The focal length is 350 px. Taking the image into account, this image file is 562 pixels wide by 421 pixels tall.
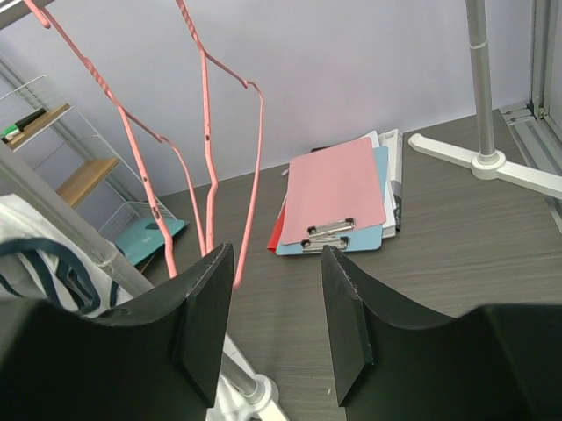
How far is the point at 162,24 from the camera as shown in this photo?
2.541 feet

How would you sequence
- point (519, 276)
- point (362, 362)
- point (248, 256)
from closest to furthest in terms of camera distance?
point (362, 362) → point (519, 276) → point (248, 256)

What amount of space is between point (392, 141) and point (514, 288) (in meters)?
0.436

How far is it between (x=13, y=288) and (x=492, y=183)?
0.769m

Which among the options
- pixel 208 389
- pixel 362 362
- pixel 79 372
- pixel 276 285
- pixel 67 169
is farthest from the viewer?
pixel 67 169

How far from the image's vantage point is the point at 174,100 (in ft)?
2.985

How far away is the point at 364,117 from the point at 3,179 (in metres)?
0.766

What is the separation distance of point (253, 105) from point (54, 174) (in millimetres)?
572

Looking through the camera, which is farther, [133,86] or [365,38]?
[133,86]

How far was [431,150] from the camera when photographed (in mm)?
739

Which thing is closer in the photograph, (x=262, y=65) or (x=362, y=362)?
(x=362, y=362)

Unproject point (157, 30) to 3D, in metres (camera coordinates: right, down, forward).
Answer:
(-0.288, -0.415, 0.786)

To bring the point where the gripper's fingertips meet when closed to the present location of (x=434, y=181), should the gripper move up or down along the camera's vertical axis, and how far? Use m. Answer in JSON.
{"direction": "up", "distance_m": 0.077}

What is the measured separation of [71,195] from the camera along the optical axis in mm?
821

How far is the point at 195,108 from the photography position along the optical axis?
0.917m

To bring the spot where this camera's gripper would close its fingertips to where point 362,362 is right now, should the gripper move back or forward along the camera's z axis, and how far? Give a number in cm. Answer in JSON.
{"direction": "back", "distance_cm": 7.4}

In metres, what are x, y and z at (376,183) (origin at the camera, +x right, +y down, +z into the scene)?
(0.200, -0.056, 0.734)

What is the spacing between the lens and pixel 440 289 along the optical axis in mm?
538

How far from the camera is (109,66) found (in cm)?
86.9

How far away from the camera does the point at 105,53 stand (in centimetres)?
84.4

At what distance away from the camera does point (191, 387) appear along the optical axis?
0.083m

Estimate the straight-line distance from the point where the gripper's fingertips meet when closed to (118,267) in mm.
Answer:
235

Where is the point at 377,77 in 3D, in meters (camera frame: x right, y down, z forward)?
(0.218, -0.305, 0.786)

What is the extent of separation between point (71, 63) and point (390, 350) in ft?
3.534

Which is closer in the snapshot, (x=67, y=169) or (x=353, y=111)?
(x=353, y=111)

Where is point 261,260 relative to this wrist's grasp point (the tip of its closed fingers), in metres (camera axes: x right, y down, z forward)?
(-0.044, 0.094, 0.606)

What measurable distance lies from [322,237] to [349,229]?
5.5 cm
